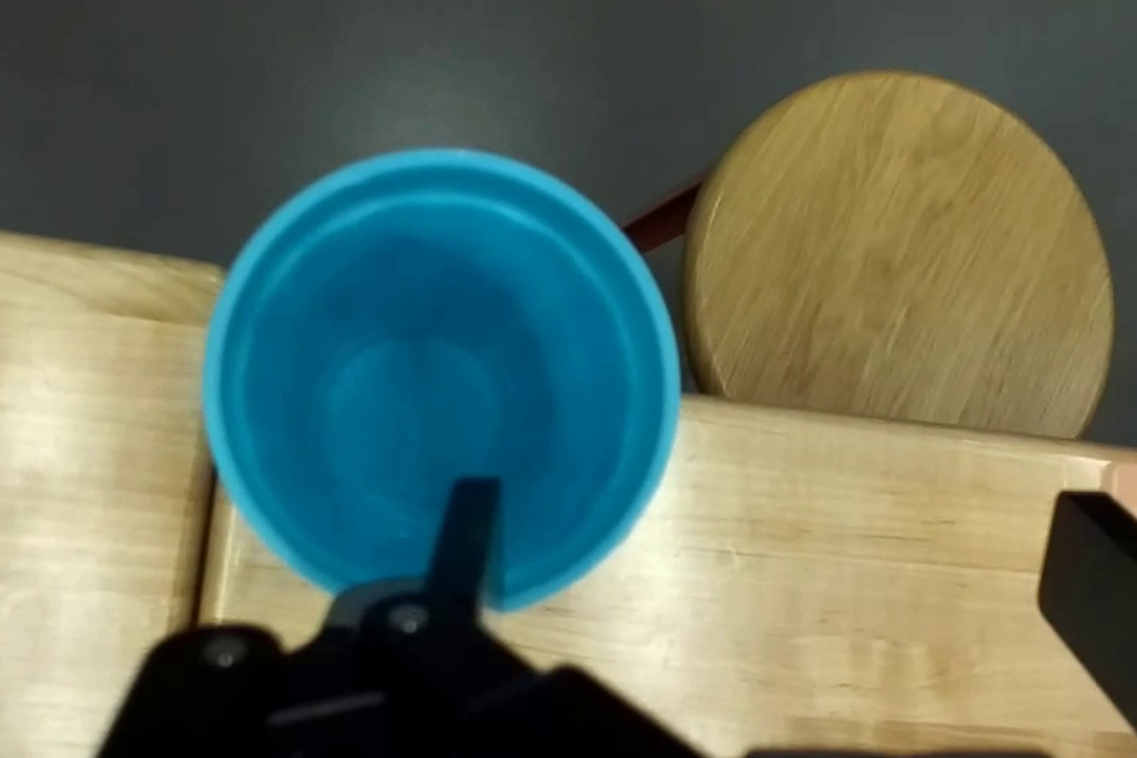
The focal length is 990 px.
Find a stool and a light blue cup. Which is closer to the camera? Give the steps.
Stool: at (902, 253), depth ≈ 70.3 cm
Light blue cup: at (406, 334), depth ≈ 26.6 cm
Depths: 26.6 < 70.3
Closer: light blue cup
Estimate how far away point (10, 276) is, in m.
0.280
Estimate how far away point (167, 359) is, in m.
0.289
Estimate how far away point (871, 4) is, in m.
1.516
